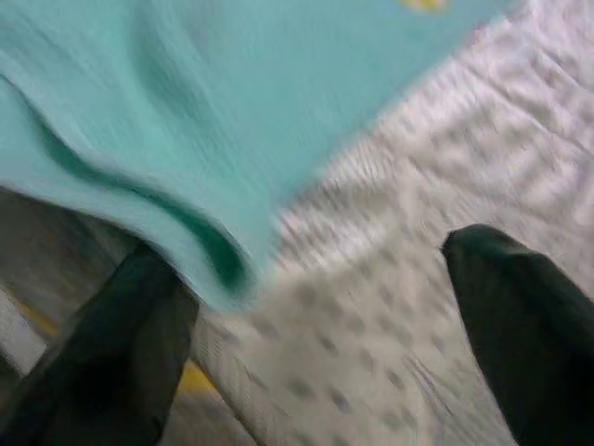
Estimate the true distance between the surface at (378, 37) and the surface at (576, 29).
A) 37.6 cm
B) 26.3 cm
A
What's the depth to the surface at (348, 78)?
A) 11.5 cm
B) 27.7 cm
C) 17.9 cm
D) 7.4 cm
C
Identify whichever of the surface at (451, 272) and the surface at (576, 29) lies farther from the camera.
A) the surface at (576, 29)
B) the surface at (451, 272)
A
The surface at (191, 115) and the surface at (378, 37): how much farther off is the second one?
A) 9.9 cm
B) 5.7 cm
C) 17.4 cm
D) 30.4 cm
A
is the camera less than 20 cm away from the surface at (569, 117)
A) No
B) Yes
A
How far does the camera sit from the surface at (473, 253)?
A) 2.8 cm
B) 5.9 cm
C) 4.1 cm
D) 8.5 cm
D
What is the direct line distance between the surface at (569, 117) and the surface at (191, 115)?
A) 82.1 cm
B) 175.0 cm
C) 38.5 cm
C
